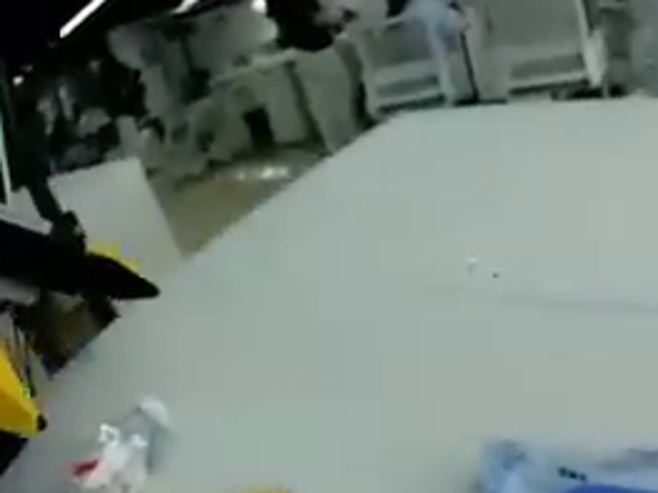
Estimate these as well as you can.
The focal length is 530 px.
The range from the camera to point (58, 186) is 232 cm.
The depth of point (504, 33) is 240 cm.
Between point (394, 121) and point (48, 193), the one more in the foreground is point (48, 193).
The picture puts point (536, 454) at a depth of 27 cm.
